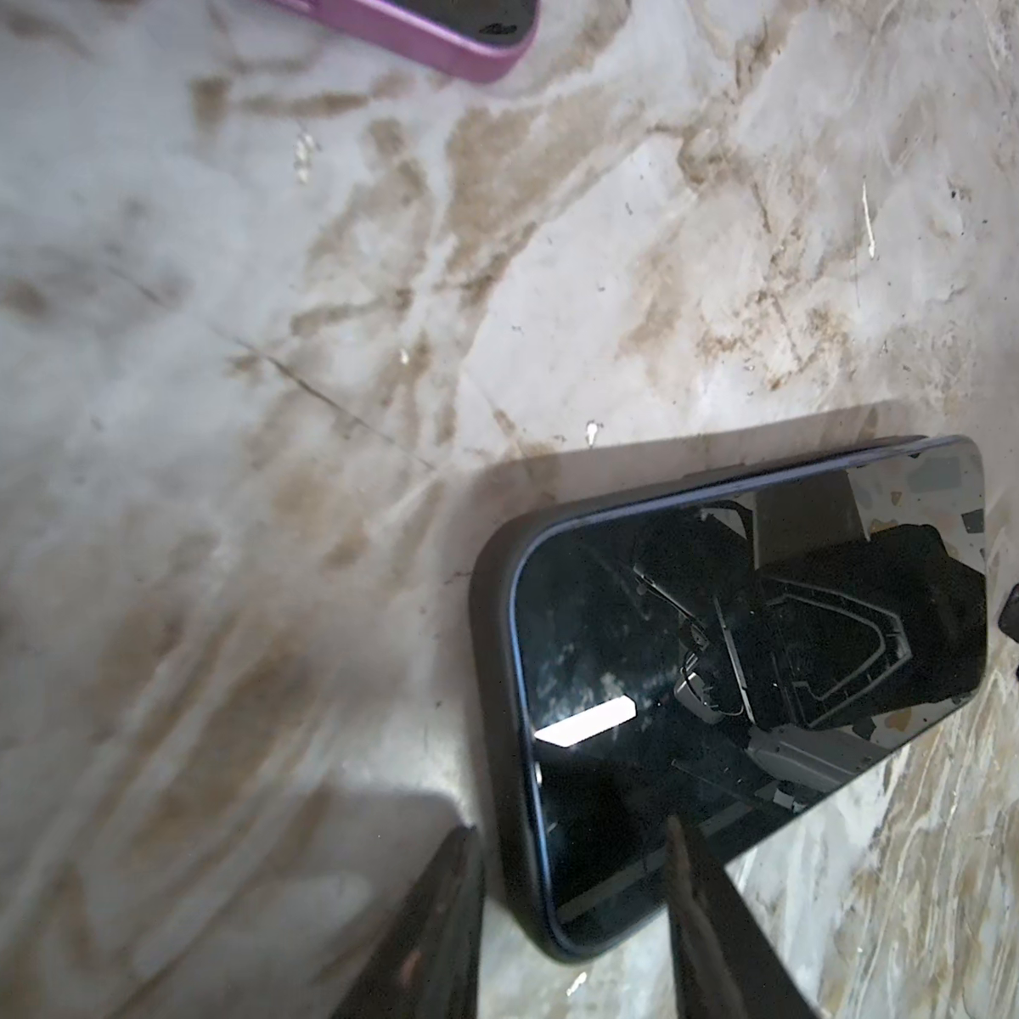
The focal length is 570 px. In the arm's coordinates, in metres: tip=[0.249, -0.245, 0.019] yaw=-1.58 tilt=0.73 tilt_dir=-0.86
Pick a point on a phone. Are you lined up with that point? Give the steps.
Phone: pixel (729, 631)
Going straight down, the gripper lands at: (566, 866)
Offset right in the image ≈ 0.037 m
Offset up in the image ≈ 0.033 m
Image right, in the arm's axes = (cos(yaw), sin(yaw)) = (cos(-1.58), sin(-1.58)) = (-0.009, -1.000)
Image up, in the arm's axes = (-sin(yaw), cos(yaw)) = (1.000, -0.009)
Move = offset right × image right + offset up × image up = 0.037 × (-0.009, -1.000) + 0.033 × (1.000, -0.009) = (0.033, -0.037) m
New position = tip + move = (0.249, -0.245) + (0.033, -0.037) = (0.282, -0.282) m
Length of the move = √(0.033² + (-0.037)²) = 0.050 m
Lined up (within 0.02 m)? 0.050 ≥ 0.02, so no
